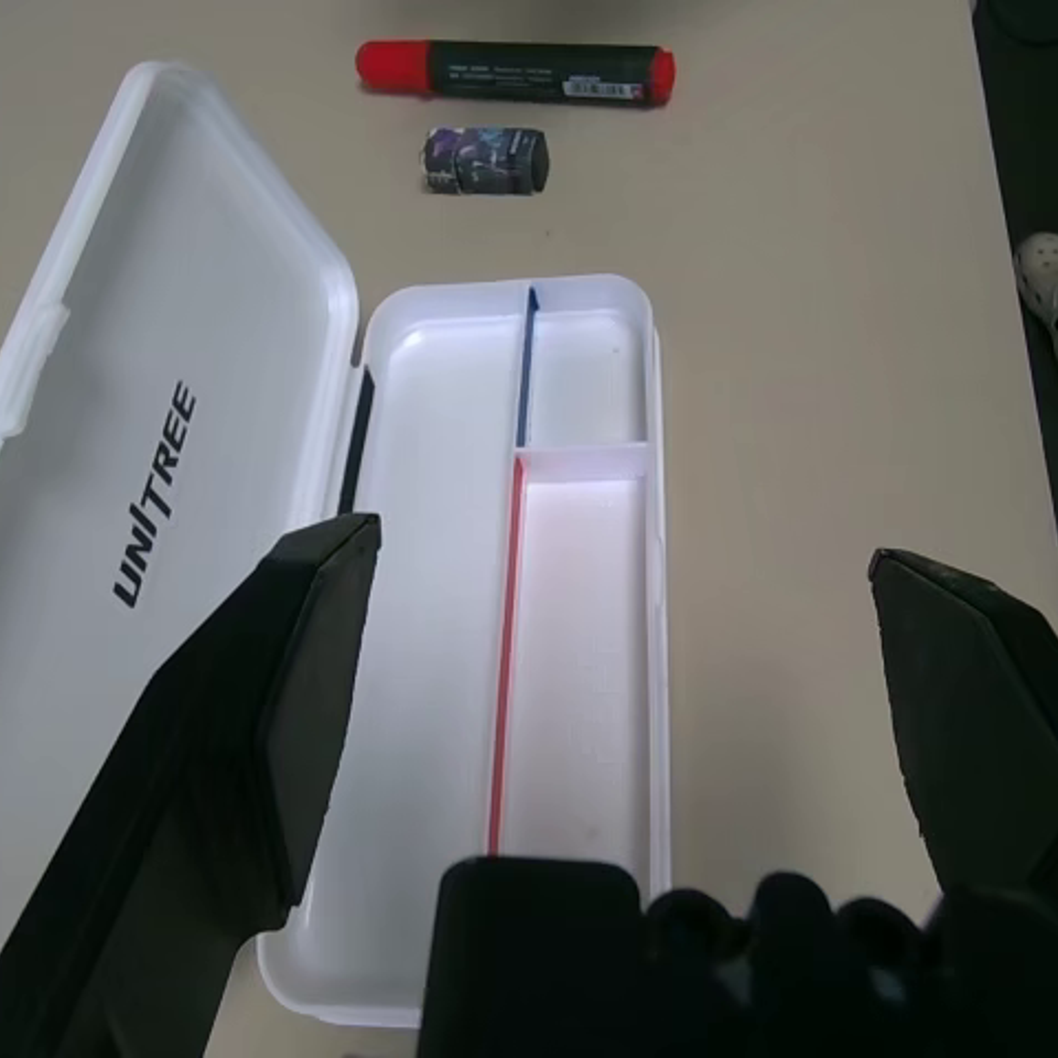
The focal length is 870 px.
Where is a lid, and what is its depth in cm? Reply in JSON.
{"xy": [162, 419], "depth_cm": 19.0}
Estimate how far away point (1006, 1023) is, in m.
0.054
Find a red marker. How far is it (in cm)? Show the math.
Location: (618, 76)
Endpoints: (357, 67), (672, 77)
Apparent span = √((672 − 357)² + (77 − 67)²) = 315 px
Actual span ≈ 12.1 cm
Depth = focal length × actual span ÷ apparent span = 870 × 12.1 ÷ 315 = 33.4 cm
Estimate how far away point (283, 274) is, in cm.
23.9
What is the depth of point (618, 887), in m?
0.062
